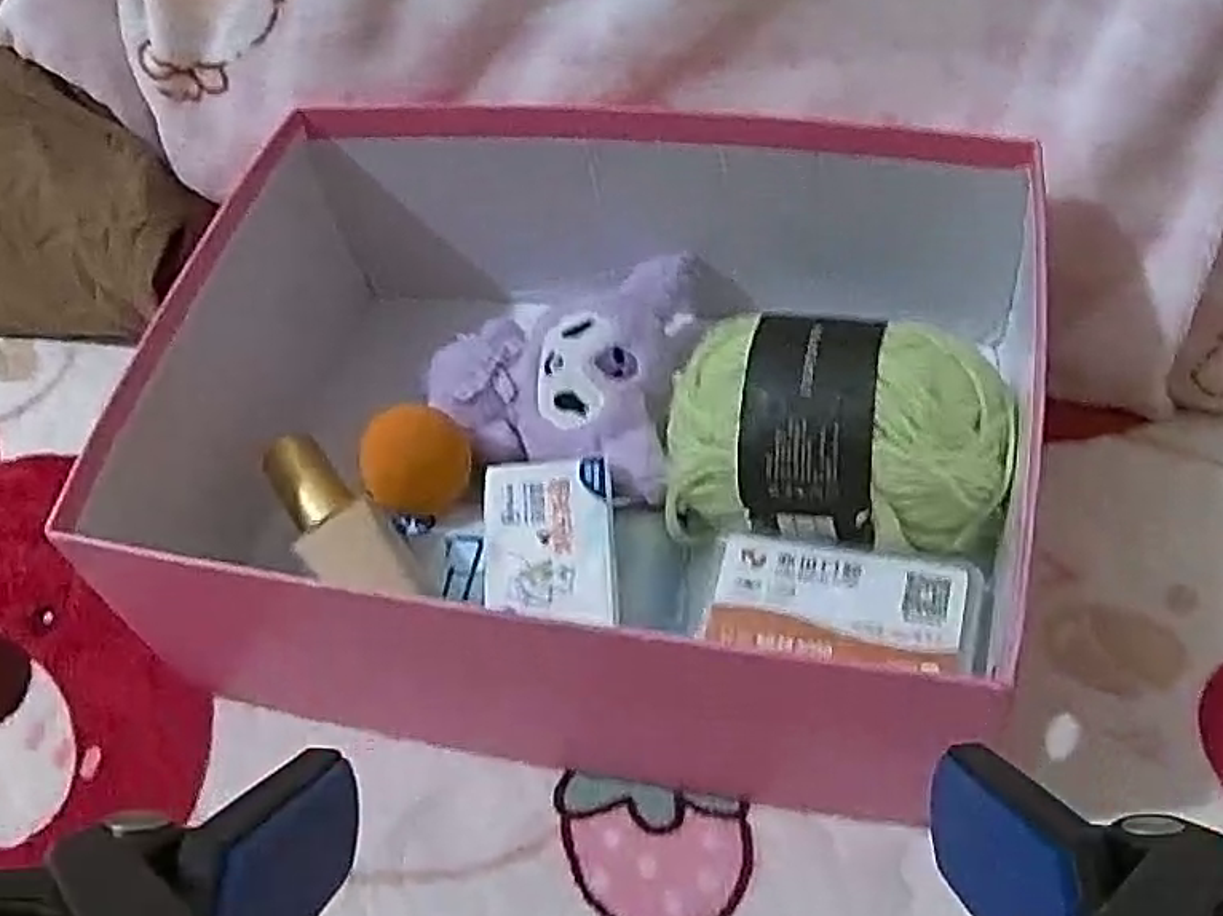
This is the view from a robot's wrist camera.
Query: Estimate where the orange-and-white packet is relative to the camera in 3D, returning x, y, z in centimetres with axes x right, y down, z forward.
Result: [6.7, 3.6, 37.6]
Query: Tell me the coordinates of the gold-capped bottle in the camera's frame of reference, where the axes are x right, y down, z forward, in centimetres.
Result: [-10.3, 0.6, 40.2]
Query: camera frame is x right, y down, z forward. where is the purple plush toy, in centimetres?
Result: [-2.6, -5.2, 44.0]
